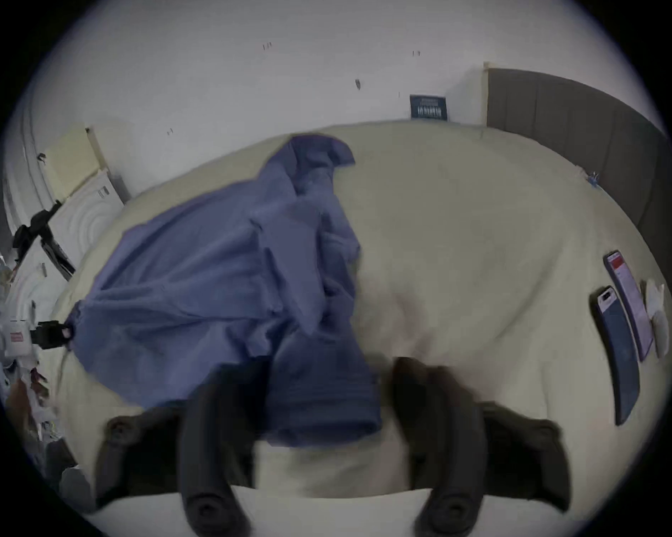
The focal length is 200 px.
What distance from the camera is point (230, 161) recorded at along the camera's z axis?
1.868 feet

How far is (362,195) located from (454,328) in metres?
0.177

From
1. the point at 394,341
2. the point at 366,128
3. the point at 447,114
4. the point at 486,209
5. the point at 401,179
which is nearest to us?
the point at 394,341

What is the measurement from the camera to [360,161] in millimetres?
312

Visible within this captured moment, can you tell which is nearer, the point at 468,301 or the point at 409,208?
the point at 468,301

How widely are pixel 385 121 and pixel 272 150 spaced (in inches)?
19.91

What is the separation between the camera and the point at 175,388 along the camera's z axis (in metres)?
0.137

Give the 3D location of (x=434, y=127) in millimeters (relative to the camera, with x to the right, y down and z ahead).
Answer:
(319, -459, 504)

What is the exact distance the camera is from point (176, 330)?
0.184m

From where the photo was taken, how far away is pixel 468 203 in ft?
0.631

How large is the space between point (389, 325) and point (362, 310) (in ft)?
0.099

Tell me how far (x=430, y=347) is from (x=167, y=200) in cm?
68.3

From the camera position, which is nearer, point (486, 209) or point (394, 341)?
point (394, 341)

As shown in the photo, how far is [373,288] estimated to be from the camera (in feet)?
0.468

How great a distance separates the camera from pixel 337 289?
0.183m

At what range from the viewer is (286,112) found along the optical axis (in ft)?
2.283

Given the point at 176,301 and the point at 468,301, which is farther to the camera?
the point at 176,301

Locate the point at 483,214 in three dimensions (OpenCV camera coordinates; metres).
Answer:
(0.160, -0.059, 0.177)

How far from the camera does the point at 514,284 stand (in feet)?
0.392

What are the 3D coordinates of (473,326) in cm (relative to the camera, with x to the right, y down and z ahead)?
(8.9, 3.7, 10.8)

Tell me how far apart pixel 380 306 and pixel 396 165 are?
0.816 feet

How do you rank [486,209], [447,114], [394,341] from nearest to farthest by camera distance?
[394,341] → [486,209] → [447,114]

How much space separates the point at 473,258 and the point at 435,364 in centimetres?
9.6
